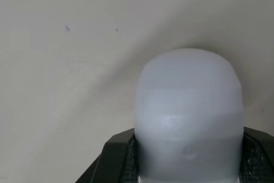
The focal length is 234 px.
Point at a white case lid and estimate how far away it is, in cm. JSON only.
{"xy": [189, 129], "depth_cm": 7.8}
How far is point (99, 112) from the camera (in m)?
0.107
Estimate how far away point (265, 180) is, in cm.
6.8
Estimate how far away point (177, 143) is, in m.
0.078
